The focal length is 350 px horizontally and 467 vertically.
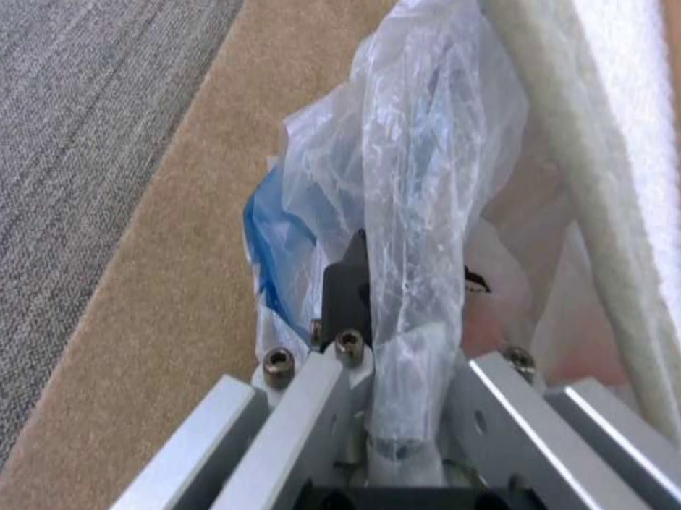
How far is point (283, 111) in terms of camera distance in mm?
517

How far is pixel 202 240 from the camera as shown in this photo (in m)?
0.416

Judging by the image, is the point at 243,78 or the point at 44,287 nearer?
the point at 44,287

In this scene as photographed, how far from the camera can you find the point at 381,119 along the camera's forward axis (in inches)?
4.48

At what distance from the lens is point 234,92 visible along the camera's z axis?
0.506 metres

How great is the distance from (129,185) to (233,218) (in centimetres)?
12.4

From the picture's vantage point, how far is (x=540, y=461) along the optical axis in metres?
0.070

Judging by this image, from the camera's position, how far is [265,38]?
559 mm

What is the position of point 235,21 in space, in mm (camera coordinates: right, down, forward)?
(-165, -277, 555)

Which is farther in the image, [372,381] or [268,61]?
[268,61]

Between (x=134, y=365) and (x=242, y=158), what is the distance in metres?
0.230

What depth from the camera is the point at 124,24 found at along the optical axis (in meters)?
0.498

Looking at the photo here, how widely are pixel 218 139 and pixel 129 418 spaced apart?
0.274 m

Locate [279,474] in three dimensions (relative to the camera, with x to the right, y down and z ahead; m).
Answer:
(-0.011, 0.030, 0.064)

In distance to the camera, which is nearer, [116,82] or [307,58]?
[116,82]

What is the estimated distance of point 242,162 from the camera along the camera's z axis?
47.0cm

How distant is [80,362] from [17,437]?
0.210ft

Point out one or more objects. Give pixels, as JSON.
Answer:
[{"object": "crinkled translucent bag", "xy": [419, 176]}]
